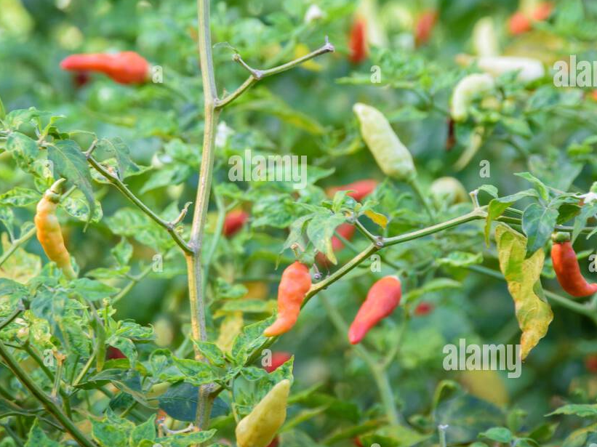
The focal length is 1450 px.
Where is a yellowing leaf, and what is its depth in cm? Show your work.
Position in the image: (523, 286)
Opposite edges: (510, 227), (537, 343)
Apparent span = sqrt((537 - 510)^2 + (343 - 227)^2) = 119 px
Real span: about 4.7 cm
Distance = focal length * real span / apparent span = 1450 * 4.7 / 119 = 57.3 cm
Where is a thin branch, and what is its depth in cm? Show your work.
Position in the image: (270, 72)
Opposite edges: (217, 103), (332, 44)
Apparent span = sqrt((332 - 217)^2 + (103 - 44)^2) = 129 px
Real span: about 5.4 cm
Distance = focal length * real span / apparent span = 1450 * 5.4 / 129 = 60.7 cm
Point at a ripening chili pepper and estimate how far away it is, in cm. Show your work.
Position in the image: (52, 230)
Opposite edges: (46, 192), (66, 277)
Apparent span = sqrt((66 - 46)^2 + (277 - 192)^2) = 87 px
Real span: about 3.6 cm
Distance = focal length * real span / apparent span = 1450 * 3.6 / 87 = 60.0 cm
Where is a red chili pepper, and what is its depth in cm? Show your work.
Position in the image: (112, 66)
Opposite edges: (62, 61), (148, 70)
Apparent span = sqrt((148 - 62)^2 + (70 - 61)^2) = 86 px
Real span: about 4.8 cm
Distance = focal length * real span / apparent span = 1450 * 4.8 / 86 = 80.9 cm
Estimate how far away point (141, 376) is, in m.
0.61
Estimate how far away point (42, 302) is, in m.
0.56
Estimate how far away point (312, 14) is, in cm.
77.4
